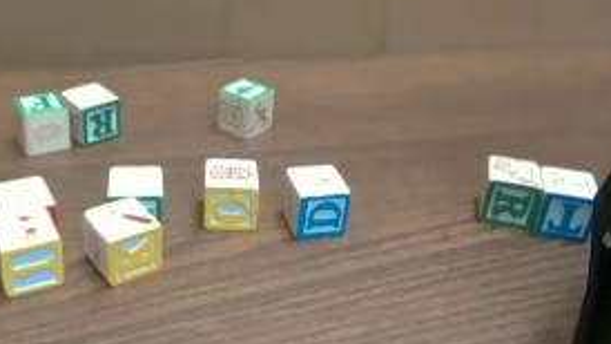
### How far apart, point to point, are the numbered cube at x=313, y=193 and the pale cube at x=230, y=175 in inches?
2

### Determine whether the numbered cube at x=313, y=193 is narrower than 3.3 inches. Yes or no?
Yes.

